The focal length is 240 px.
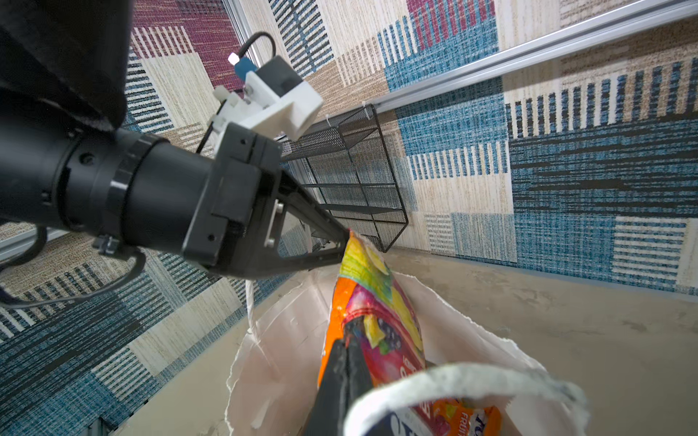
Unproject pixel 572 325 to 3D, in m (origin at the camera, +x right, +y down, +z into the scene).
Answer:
(0.356, 0.162, 0.384)

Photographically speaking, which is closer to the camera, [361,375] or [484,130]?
[361,375]

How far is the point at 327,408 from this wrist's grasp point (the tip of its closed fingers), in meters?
0.03

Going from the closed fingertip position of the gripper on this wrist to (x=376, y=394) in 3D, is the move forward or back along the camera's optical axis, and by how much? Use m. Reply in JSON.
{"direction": "back", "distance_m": 0.027}

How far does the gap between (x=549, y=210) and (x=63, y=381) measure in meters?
1.05

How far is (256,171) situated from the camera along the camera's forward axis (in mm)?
118

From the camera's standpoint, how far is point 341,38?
0.56 meters

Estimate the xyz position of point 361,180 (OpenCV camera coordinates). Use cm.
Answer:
(4.9, -9.6, 72.2)

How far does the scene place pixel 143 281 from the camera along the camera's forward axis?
60.9 cm

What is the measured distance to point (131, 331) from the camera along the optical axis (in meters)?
0.60

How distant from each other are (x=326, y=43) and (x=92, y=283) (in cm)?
74.5

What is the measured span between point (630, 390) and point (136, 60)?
1.04 metres

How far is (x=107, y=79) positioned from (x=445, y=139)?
1.761 feet

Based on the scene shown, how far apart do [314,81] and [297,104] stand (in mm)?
567

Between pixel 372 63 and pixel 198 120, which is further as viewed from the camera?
pixel 198 120

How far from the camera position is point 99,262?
1.819 ft

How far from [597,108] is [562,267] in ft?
0.92

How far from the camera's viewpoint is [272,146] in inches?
4.98

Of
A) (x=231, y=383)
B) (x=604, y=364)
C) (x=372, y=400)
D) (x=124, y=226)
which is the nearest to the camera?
(x=372, y=400)

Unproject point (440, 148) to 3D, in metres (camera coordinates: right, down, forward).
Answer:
(0.211, -0.139, 0.542)

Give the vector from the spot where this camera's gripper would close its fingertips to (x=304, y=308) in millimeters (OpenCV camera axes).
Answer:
(-40, 38, 155)

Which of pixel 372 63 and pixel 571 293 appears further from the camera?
pixel 372 63

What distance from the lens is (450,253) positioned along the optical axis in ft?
2.12

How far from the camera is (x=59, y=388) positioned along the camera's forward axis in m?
0.52

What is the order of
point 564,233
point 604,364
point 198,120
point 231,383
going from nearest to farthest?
point 231,383, point 604,364, point 564,233, point 198,120

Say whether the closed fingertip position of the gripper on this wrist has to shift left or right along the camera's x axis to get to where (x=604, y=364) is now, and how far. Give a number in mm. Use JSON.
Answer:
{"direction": "right", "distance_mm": 348}

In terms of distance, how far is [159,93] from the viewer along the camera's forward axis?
617 millimetres
